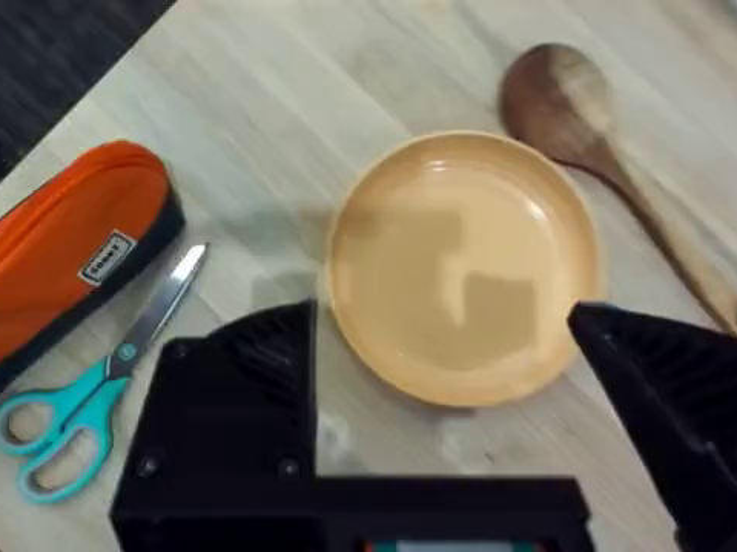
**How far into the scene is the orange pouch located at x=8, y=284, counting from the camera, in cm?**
about 29.1 cm

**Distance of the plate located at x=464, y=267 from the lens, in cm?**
about 39.6 cm

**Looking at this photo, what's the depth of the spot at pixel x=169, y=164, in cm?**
about 39.4 cm

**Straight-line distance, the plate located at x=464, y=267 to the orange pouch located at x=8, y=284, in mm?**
about 284 mm

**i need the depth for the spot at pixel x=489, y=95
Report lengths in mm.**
about 410 mm

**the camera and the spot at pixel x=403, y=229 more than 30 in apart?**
no

